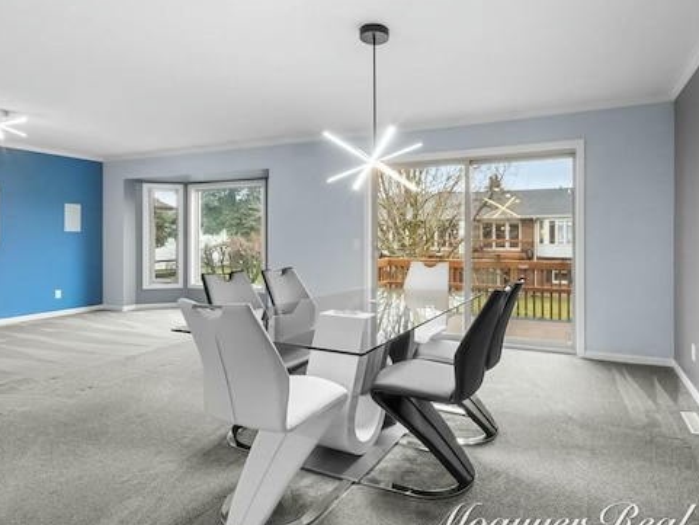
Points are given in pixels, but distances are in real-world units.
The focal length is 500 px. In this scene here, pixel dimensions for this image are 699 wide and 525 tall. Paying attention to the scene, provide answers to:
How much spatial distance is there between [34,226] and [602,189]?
6.91 m

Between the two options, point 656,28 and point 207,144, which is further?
point 207,144

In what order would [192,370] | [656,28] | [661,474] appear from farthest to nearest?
[192,370] → [656,28] → [661,474]

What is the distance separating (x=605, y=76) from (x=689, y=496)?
297 cm

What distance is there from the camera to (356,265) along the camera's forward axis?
224 inches

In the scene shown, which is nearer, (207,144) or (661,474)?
(661,474)

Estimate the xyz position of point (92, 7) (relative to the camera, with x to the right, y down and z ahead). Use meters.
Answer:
(-1.39, -1.38, 2.70)

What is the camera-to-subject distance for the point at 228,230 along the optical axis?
8.05m

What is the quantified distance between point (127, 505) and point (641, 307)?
422 cm

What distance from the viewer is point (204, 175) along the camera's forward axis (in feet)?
23.4

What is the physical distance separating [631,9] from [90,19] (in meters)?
3.03

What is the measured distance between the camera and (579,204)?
4574 mm

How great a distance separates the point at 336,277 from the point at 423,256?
1055mm

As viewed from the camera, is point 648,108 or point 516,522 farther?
point 648,108

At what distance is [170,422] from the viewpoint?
3.10 m

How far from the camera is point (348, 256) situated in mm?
5747

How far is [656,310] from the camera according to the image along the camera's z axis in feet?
14.2

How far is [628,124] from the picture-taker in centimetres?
437

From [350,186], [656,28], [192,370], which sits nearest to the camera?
[656,28]

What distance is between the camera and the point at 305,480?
2.35m

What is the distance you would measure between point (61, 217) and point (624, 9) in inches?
281

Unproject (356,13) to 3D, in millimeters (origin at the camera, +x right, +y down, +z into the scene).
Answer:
(42, -1385, 2726)

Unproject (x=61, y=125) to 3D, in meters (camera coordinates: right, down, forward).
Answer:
(-3.15, -1.50, 5.52)
